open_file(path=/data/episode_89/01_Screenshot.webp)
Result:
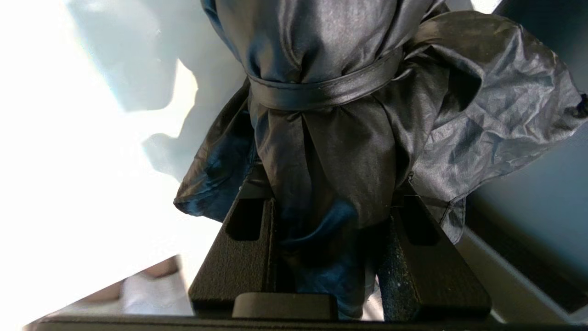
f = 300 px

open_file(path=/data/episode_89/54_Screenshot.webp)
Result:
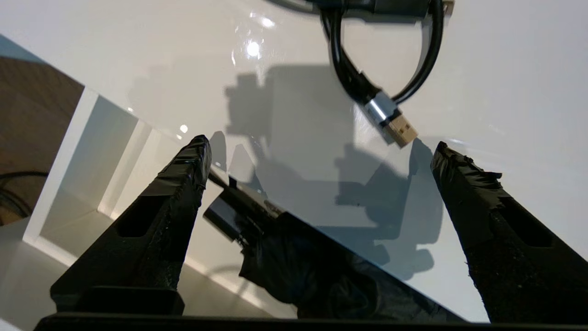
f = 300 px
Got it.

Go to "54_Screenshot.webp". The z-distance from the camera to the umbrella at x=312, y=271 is 246 mm.
